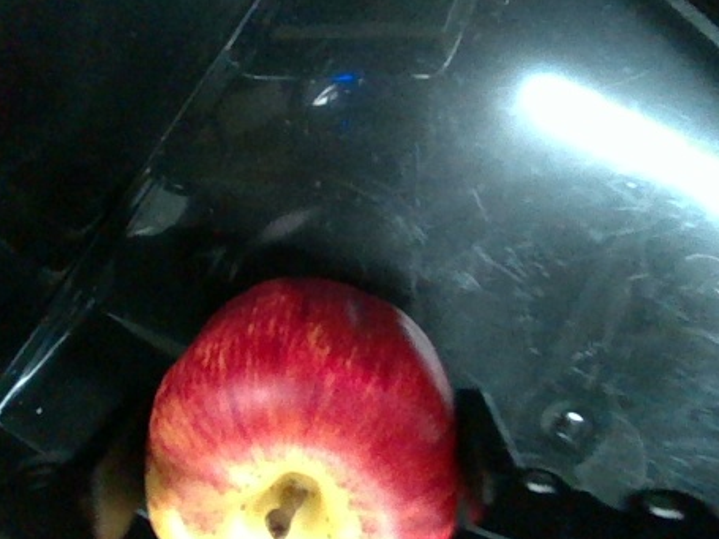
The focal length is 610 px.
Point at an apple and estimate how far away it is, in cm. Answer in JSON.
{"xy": [304, 432], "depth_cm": 11.5}
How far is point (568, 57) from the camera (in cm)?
16.3
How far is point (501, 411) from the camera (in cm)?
18.7
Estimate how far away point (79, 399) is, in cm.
18.7
